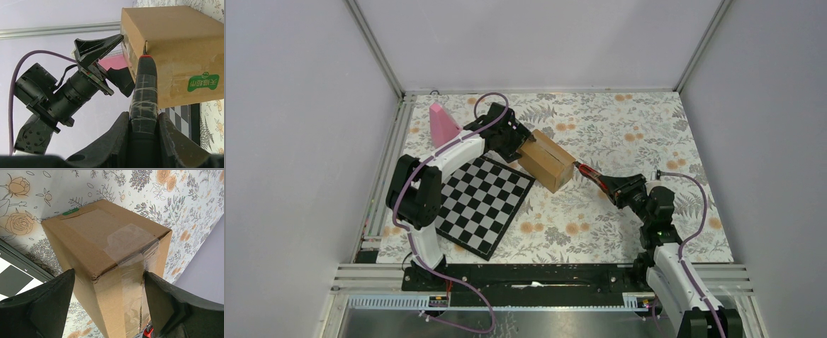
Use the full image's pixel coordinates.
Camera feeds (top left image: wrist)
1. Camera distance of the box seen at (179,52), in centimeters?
approximately 23.9 centimeters
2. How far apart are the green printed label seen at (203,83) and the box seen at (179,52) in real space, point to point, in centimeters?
approximately 6.1 centimeters
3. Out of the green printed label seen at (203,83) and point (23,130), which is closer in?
the green printed label seen at (203,83)
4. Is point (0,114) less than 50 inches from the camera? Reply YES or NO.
YES
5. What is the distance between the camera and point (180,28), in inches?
approximately 10.2 inches
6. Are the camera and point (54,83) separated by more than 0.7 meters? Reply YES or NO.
NO
